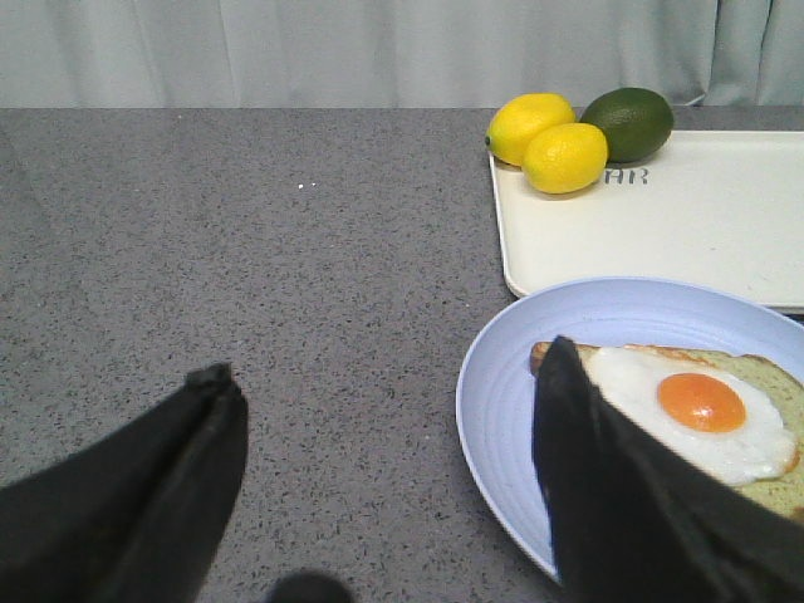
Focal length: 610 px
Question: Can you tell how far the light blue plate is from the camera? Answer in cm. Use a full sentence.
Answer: The estimated depth of the light blue plate from the camera is 35.6 cm.

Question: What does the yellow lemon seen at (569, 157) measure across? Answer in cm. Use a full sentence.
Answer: The physical width of the yellow lemon seen at (569, 157) comes out to 7.0 cm.

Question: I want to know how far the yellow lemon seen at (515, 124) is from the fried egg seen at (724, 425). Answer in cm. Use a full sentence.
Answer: Between the yellow lemon seen at (515, 124) and the fried egg seen at (724, 425), the distance is 32.8 cm.

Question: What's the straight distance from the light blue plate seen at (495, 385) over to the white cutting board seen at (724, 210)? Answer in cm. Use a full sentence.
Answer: The Euclidean distance from the light blue plate seen at (495, 385) to the white cutting board seen at (724, 210) measures 28.9 cm.

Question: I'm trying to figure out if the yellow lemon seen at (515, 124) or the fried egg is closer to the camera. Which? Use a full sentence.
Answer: From the camera's viewpoint, the closer of the yellow lemon seen at (515, 124) and the fried egg is the fried egg.

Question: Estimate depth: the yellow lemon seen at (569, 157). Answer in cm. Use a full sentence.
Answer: Relative to the camera, the yellow lemon seen at (569, 157) sits at a depth of 50.7 cm.

